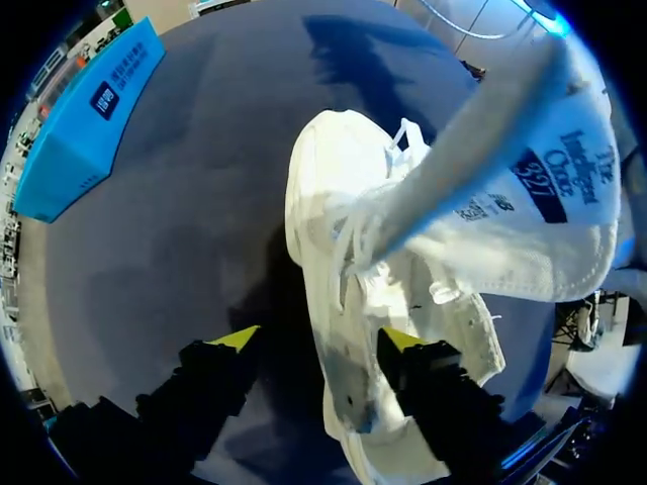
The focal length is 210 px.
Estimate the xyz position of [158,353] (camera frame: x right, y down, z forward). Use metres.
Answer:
(-0.165, 0.107, 0.149)

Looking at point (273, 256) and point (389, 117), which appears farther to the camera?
point (389, 117)

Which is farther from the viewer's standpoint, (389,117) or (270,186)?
(389,117)

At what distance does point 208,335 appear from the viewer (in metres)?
0.157

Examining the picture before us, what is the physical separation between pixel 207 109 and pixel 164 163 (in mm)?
84

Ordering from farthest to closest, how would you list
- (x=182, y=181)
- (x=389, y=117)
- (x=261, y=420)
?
(x=389, y=117)
(x=182, y=181)
(x=261, y=420)

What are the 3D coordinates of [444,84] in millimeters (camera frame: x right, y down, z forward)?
(197, -262, 224)

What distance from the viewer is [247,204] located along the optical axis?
17.7 cm

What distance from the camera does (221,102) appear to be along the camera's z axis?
0.642ft

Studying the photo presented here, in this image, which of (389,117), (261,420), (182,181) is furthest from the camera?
(389,117)

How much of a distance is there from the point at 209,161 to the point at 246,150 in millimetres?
40

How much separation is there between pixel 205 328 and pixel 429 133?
0.308 m

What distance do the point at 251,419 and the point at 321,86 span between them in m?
0.369

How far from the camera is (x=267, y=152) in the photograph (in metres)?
0.186

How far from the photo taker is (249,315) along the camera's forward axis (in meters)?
0.162

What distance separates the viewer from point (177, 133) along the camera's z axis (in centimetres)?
18.7

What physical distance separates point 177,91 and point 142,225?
21.6cm

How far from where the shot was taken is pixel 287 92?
201mm

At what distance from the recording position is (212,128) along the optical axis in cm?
18.9

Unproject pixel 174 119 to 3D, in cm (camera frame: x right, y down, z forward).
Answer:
(-19.1, -16.6, 19.0)

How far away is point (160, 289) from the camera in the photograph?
160 millimetres

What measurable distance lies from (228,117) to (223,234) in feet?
0.453
